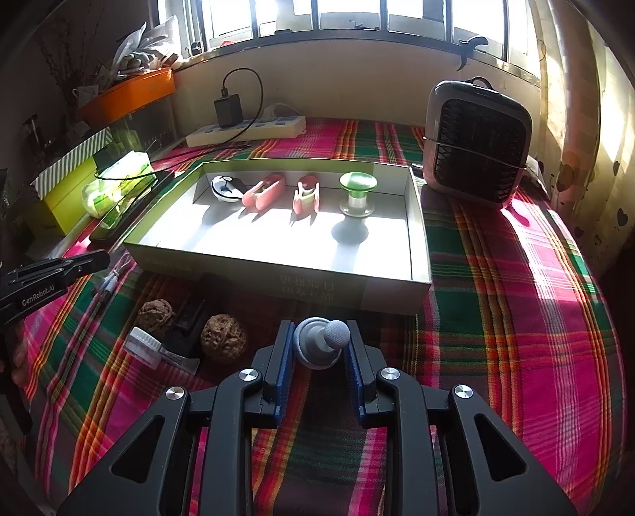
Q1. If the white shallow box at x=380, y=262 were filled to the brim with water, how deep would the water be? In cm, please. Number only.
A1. 3.5

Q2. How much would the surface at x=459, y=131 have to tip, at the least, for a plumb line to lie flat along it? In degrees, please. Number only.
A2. 5

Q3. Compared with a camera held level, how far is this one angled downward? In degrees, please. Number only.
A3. 46

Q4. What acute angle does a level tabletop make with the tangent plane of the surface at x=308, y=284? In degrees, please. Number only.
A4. 89

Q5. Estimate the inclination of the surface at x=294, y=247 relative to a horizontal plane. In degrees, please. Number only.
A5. 0

